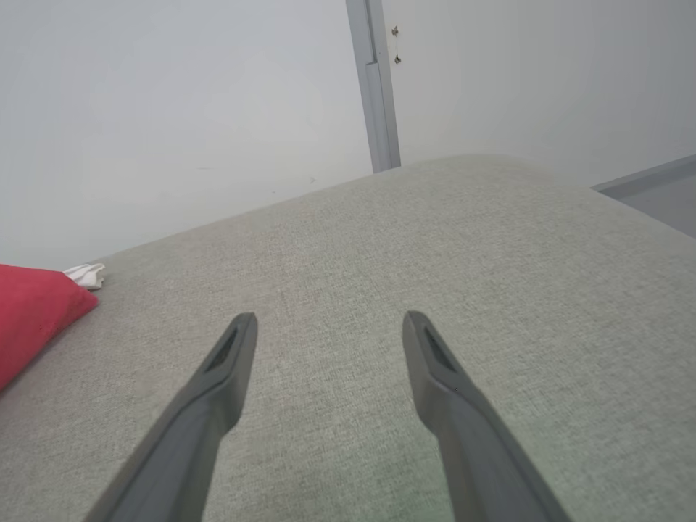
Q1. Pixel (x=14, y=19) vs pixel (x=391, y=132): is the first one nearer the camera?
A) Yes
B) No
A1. A) Yes

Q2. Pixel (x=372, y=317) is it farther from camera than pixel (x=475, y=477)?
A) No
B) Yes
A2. B) Yes

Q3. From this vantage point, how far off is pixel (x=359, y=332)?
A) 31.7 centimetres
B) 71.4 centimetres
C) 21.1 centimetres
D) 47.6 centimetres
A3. C) 21.1 centimetres

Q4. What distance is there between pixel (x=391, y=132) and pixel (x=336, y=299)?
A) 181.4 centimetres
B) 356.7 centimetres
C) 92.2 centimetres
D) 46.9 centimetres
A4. D) 46.9 centimetres

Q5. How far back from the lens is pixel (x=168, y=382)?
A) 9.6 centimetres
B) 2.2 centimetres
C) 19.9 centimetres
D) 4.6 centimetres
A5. C) 19.9 centimetres

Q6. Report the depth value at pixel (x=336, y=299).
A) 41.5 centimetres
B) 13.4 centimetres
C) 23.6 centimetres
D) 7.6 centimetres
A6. C) 23.6 centimetres

